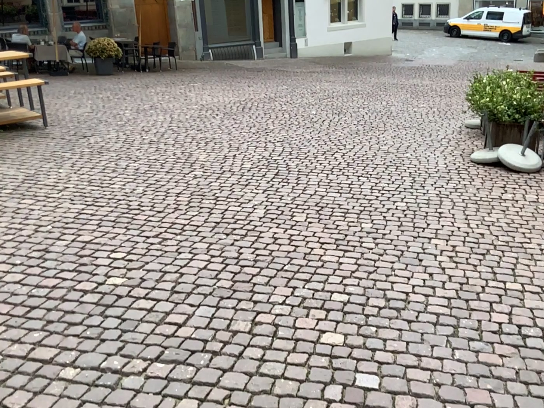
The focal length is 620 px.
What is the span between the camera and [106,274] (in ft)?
12.0

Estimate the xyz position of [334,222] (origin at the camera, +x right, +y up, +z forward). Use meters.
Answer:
(0.48, -0.14, 4.71)

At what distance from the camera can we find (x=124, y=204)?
16.6 feet

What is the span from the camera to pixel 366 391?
2512 millimetres

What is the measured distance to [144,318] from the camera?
312 centimetres

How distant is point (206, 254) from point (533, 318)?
1.98 metres

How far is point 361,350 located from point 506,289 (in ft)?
3.79

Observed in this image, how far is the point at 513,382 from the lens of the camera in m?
2.55

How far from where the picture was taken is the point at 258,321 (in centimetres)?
311

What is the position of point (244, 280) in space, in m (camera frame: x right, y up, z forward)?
(-0.16, -0.44, 3.59)

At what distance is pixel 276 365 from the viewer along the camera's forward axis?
8.90 ft

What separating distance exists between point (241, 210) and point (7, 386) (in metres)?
2.62

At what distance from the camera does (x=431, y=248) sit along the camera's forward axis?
163 inches

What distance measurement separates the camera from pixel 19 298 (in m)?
3.36

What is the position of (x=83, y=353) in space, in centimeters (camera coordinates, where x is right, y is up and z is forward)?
(-83, -66, 281)
